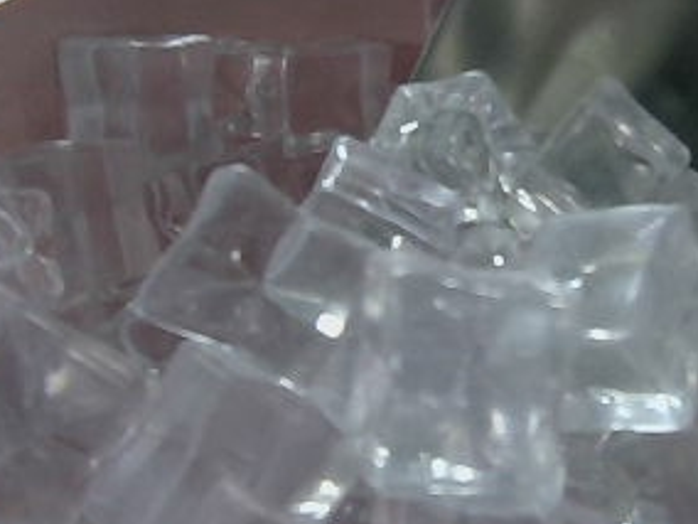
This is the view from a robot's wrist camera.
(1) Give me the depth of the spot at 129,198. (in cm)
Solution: 19.8 cm
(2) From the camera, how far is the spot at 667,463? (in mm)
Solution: 126 mm
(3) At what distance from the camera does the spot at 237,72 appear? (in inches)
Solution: 8.5 in
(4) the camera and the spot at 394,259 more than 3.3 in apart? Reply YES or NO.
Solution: YES
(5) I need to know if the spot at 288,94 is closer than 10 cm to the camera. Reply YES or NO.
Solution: NO
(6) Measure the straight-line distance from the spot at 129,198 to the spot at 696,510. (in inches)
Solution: 4.4 in
